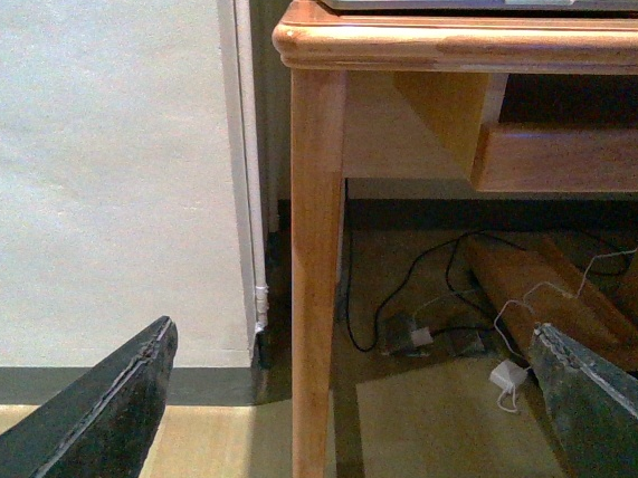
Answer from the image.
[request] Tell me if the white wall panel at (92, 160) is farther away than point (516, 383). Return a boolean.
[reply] False
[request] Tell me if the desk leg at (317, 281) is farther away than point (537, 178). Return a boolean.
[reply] True
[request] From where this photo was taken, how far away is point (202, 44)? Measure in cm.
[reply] It's roughly 55.3 centimeters from the lens.
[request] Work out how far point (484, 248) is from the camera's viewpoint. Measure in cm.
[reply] Point (484, 248) sits about 131.9 centimeters away.
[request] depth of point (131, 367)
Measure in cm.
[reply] Depth: 7.9 centimeters.
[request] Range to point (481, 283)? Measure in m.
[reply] I'd estimate 1.269 meters.
